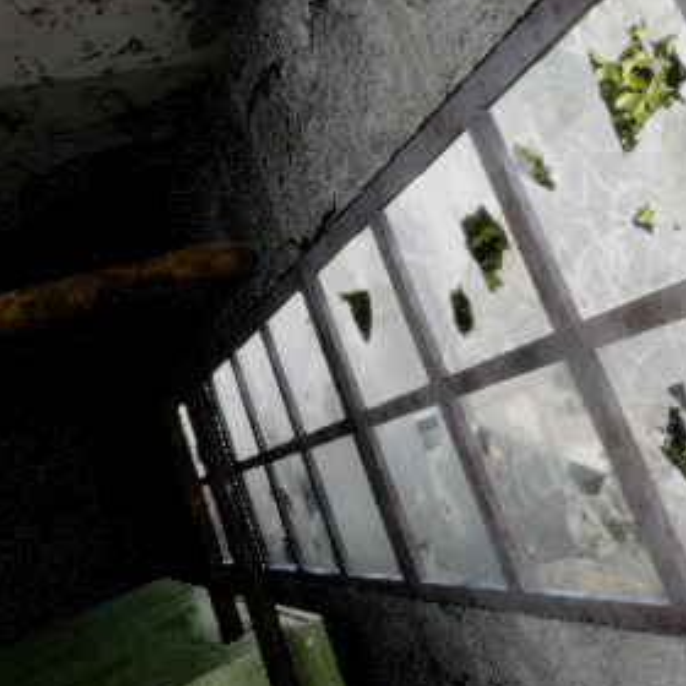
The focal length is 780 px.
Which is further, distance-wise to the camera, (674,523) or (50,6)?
(50,6)

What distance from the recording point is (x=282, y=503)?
8.27 meters

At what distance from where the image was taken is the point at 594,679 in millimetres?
4005

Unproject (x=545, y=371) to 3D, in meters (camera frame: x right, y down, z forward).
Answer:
(4.43, 0.47, 17.07)

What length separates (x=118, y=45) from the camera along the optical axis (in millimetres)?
5442

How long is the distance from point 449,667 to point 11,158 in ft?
17.0

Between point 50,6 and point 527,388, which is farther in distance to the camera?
point 527,388

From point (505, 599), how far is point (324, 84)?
124 inches

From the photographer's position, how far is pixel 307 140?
5.09 metres

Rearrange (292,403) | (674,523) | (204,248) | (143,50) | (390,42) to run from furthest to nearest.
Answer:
(292,403) → (143,50) → (390,42) → (674,523) → (204,248)

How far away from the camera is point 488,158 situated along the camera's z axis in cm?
349

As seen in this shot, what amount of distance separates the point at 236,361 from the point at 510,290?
10944mm

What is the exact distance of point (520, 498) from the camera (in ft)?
53.6

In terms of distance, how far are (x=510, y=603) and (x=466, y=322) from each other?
1826cm

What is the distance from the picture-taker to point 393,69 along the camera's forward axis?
3.90 meters

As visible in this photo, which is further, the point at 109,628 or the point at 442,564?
the point at 442,564

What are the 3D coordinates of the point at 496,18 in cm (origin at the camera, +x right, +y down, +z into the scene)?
(65, -137, 308)

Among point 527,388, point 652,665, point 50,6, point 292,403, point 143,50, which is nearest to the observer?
point 652,665

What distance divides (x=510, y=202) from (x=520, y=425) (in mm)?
13741

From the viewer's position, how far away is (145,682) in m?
4.59

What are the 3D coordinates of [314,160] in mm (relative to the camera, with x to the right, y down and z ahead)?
(-175, -1238, 5080)

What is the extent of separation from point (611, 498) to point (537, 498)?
5.93 feet

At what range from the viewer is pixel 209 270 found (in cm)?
255
